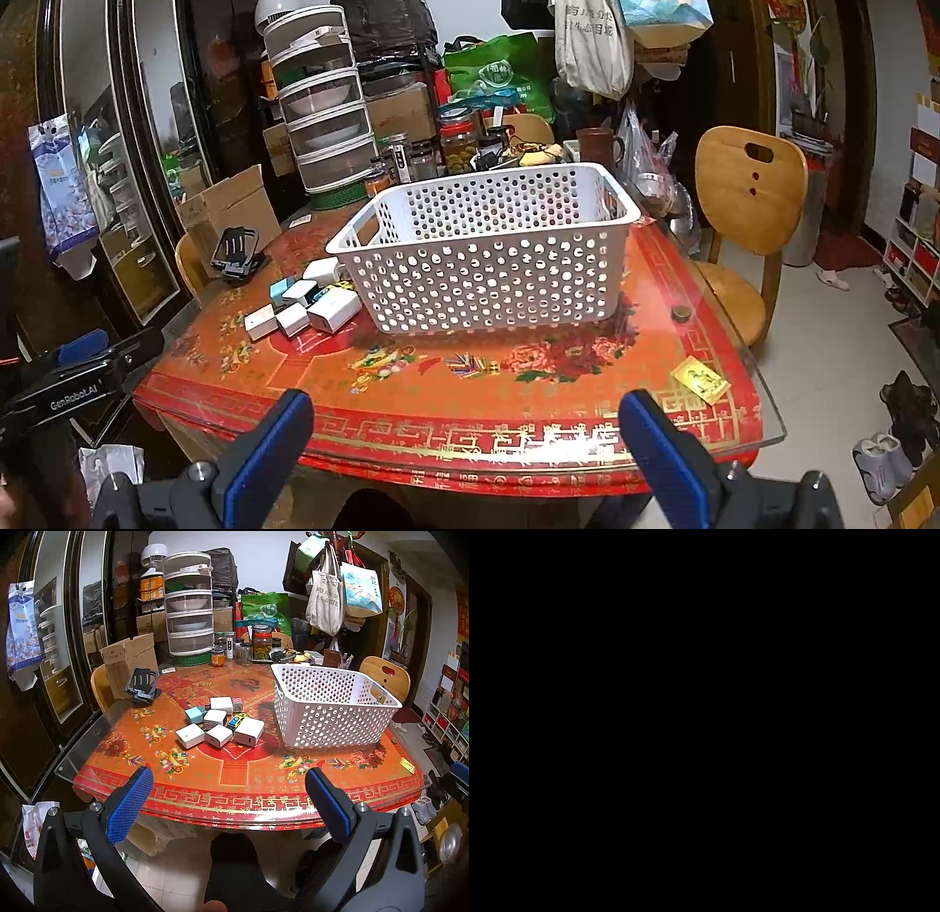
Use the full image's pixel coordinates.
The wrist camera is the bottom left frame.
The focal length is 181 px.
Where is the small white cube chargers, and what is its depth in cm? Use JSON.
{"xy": [221, 721], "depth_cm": 40.8}
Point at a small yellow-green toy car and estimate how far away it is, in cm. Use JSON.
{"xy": [239, 720], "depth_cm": 41.6}
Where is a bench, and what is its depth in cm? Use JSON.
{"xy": [205, 774], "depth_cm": 32.0}
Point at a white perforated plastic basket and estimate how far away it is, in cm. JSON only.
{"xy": [331, 713], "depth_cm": 29.2}
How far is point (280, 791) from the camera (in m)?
0.282
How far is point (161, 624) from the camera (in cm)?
115.4
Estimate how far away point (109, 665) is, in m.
0.515
